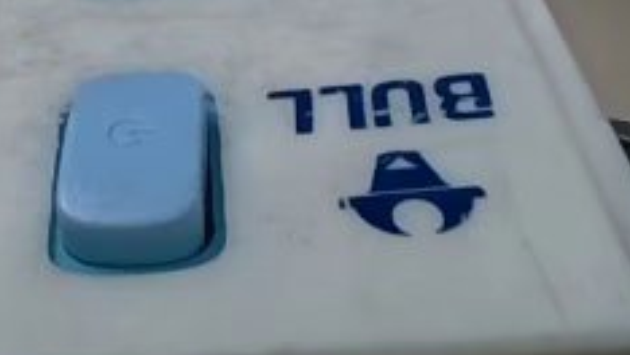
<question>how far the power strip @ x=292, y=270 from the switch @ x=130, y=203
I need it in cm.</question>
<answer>1</answer>
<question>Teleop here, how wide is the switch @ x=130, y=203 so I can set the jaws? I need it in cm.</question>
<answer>1</answer>
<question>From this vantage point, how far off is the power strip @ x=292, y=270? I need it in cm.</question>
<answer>7</answer>
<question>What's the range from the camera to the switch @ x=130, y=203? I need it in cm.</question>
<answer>7</answer>
